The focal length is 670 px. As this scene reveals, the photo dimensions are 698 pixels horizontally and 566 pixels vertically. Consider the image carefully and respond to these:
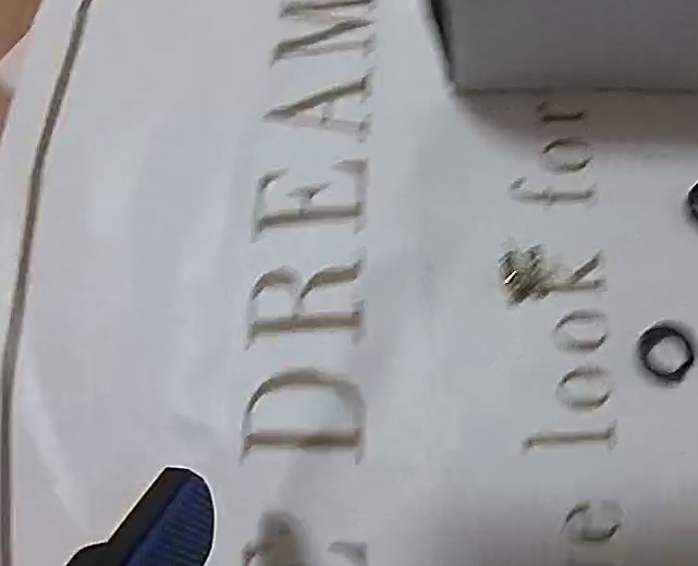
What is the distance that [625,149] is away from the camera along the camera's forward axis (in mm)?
153

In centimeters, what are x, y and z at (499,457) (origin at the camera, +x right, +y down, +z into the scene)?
(3.2, 3.8, 13.9)

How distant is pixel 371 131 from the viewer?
16.8 centimetres

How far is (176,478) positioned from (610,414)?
9.1 cm

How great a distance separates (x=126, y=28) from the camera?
19.8cm

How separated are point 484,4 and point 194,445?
11.9 centimetres

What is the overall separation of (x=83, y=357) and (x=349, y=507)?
0.080m

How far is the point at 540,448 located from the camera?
0.137 m

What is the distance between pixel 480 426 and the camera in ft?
0.465

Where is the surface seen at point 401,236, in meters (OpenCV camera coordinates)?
(0.012, -0.011, 0.158)

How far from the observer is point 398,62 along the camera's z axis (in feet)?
0.567

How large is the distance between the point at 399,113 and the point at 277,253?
4.7 cm

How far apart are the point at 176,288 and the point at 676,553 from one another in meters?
0.134

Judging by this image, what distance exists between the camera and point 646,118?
0.506 ft

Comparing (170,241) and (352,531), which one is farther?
(170,241)

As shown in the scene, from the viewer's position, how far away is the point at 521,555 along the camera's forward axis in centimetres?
13.2

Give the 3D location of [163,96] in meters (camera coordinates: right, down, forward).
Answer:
(-0.056, -0.054, 0.186)

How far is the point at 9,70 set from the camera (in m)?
0.206

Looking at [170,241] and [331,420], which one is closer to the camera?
[331,420]

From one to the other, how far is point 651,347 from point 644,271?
0.018 m
